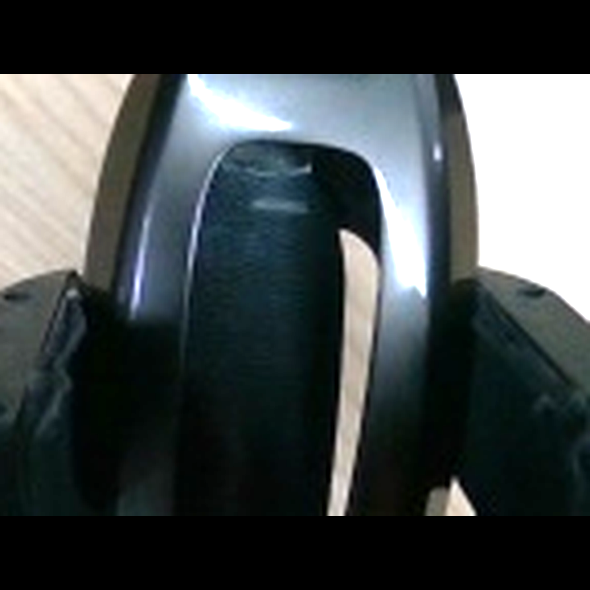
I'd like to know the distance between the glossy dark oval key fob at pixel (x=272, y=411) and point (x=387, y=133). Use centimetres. 3.0
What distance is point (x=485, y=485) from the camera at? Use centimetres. 9.1
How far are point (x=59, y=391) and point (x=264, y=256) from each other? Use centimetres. 2.5
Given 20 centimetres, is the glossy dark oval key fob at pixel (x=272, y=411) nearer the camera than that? yes
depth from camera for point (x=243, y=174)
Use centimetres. 8.9
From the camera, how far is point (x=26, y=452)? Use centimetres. 7.0
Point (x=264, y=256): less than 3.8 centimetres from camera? no
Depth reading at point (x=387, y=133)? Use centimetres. 8.9
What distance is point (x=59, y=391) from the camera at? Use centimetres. 8.0
